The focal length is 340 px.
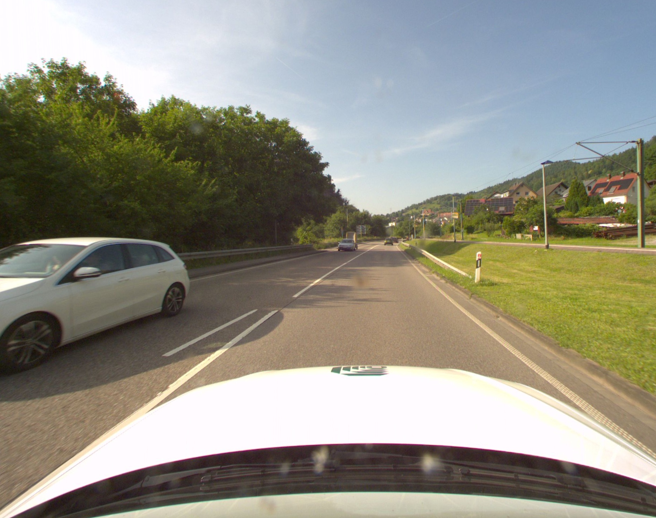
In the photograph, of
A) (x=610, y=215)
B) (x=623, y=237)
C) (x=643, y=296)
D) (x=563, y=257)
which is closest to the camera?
(x=643, y=296)

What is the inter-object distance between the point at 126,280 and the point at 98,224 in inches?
310

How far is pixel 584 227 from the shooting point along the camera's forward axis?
43.0 metres

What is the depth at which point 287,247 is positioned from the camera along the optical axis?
30.3 meters

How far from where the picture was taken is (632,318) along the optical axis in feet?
17.4

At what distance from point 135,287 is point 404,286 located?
24.5ft

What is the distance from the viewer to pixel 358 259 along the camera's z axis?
2556 centimetres

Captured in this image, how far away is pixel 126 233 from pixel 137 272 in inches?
391

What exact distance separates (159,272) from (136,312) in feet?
2.71

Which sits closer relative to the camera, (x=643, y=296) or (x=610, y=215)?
(x=643, y=296)

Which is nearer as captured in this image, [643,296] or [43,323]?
[43,323]

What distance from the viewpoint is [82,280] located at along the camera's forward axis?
5182mm

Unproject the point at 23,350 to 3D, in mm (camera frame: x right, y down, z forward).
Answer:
(-3655, 1077, 4514)

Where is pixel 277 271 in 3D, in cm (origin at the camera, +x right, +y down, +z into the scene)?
(-229, 54, 1629)

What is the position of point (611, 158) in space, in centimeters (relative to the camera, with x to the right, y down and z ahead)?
(1837, -644, 2029)

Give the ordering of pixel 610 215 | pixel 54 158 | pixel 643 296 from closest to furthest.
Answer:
1. pixel 643 296
2. pixel 54 158
3. pixel 610 215

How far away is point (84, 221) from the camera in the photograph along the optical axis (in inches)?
479

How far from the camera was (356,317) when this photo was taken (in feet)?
22.5

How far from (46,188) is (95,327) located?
27.7 feet

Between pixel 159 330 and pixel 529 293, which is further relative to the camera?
pixel 529 293

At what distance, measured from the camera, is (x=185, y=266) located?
24.3ft

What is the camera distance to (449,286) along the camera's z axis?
10.8 m

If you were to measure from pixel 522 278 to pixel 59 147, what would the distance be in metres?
15.2
